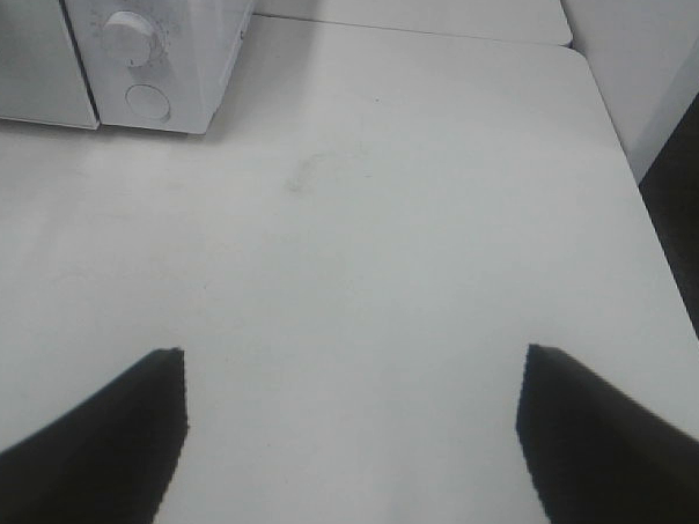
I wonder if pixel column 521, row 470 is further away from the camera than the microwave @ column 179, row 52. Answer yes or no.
No.
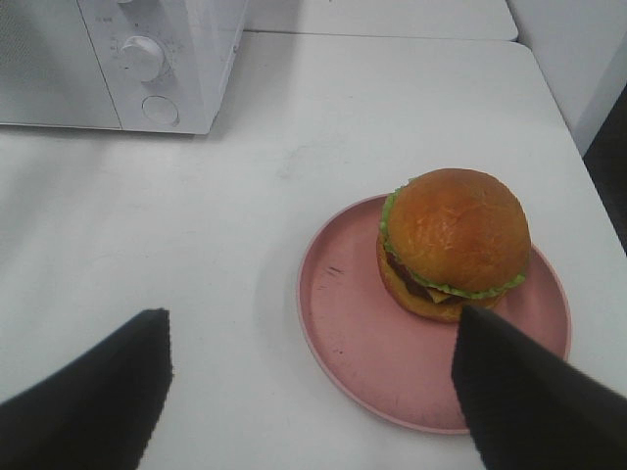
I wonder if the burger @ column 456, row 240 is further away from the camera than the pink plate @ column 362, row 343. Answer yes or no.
No.
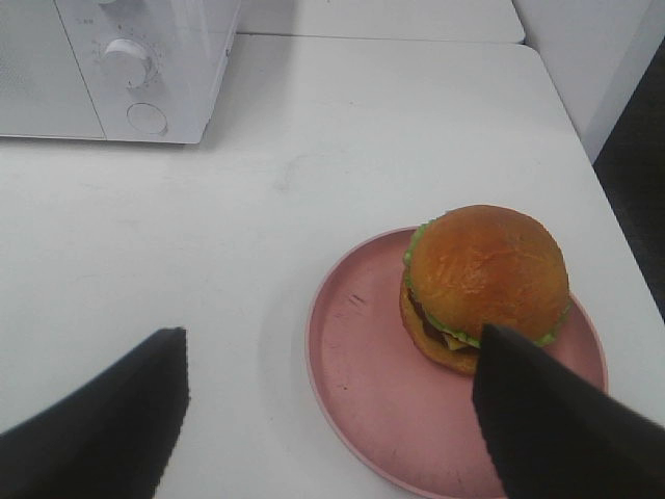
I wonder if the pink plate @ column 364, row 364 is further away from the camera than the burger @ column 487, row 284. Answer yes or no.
Yes.
